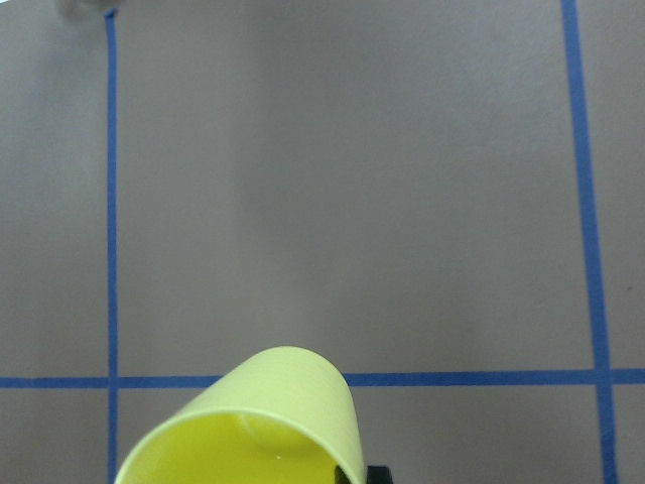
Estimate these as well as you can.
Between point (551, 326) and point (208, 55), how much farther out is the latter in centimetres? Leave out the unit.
9.9
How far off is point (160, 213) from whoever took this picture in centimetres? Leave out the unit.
42.3
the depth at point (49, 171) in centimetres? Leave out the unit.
46.2
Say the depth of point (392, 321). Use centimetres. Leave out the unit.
35.7
